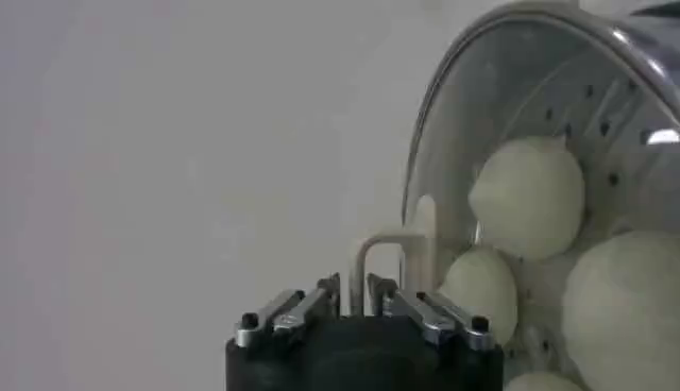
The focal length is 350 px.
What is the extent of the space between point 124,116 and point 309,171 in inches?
10.09

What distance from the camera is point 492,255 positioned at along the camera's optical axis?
278mm

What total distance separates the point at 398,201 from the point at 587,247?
1.036ft

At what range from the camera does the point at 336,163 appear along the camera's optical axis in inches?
19.40

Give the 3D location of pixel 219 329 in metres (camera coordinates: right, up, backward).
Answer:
(-0.170, -0.193, -0.502)

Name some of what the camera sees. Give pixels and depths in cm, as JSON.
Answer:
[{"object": "perforated tray", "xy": [606, 102], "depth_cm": 18.2}]

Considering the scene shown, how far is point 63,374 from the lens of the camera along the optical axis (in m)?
0.495

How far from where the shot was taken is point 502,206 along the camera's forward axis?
0.680 ft

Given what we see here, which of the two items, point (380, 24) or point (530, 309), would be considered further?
point (380, 24)

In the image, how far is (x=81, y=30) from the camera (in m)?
0.450

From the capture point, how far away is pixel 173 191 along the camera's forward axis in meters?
0.477

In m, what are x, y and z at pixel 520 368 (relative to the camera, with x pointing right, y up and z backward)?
(0.132, -0.124, -0.251)

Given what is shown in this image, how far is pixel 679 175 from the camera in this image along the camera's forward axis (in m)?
0.147

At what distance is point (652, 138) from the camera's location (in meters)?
0.158

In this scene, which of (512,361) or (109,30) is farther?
(109,30)

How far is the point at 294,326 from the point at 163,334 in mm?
468

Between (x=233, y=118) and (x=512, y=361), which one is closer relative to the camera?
(x=512, y=361)

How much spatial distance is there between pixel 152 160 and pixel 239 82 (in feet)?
0.520
